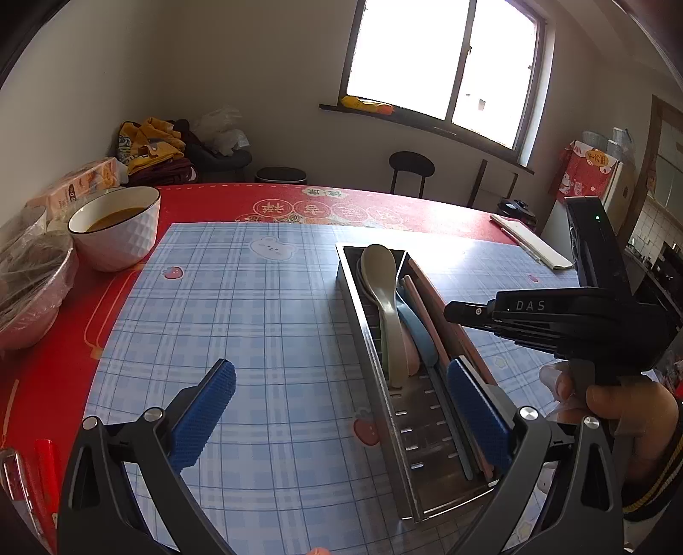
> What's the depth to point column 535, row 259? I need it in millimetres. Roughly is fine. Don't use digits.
Five hundred twelve millimetres.
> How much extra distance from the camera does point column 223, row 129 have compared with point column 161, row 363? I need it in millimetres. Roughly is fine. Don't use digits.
Six hundred fifty-four millimetres.
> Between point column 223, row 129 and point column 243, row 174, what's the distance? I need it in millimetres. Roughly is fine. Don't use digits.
Two hundred ninety-three millimetres.
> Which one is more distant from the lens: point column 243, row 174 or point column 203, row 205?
Point column 243, row 174.
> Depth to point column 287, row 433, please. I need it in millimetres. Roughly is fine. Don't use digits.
One hundred sixty-five millimetres.
